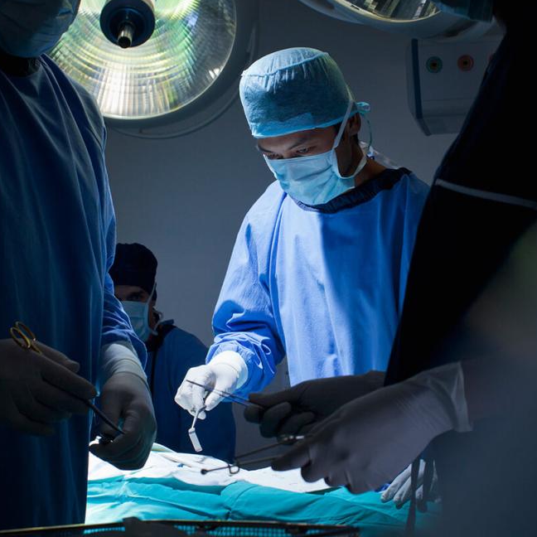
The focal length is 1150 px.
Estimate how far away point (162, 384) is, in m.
3.030
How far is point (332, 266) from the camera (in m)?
2.275
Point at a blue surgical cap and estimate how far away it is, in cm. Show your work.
Pixel: (294, 92)
Opposite edges: (240, 99), (348, 86)
Span in pixels = √((348 − 240)² + (99 − 86)²) = 109 px
True span ≈ 21.2 cm
Depth = focal length × true span ÷ span in pixels = 1150 × 21.2 ÷ 109 = 223.7 cm
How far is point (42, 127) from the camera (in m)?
1.683
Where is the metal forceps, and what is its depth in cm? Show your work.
Pixel: (31, 345)
Opposite edges: (13, 324), (118, 436)
Span in pixels = √((118 − 13)² + (436 − 324)²) = 154 px
True span ≈ 19.7 cm
Depth = focal length × true span ÷ span in pixels = 1150 × 19.7 ÷ 154 = 147.1 cm
